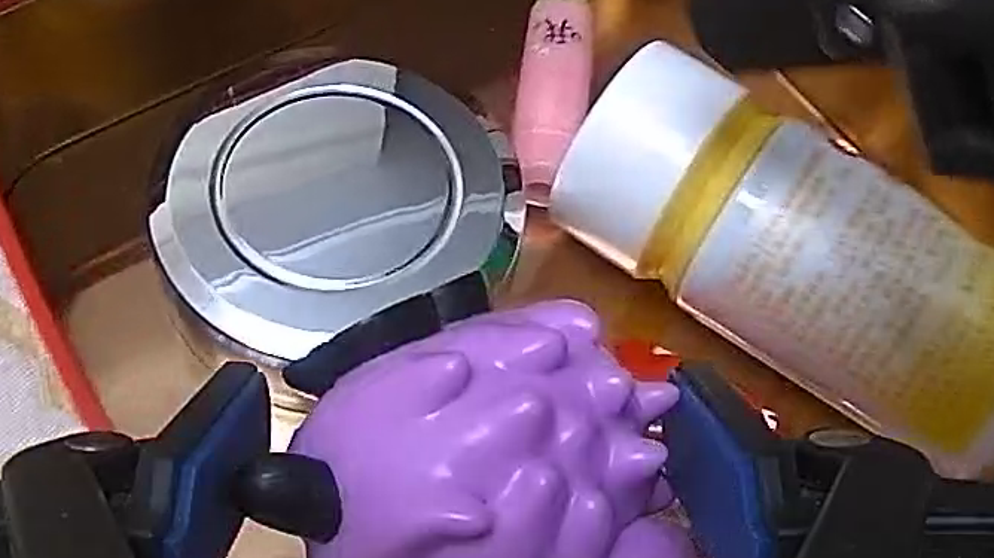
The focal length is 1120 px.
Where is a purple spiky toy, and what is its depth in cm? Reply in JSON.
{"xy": [496, 467], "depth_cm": 13.4}
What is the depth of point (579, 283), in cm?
24.1
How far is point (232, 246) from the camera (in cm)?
21.0
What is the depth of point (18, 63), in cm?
21.4
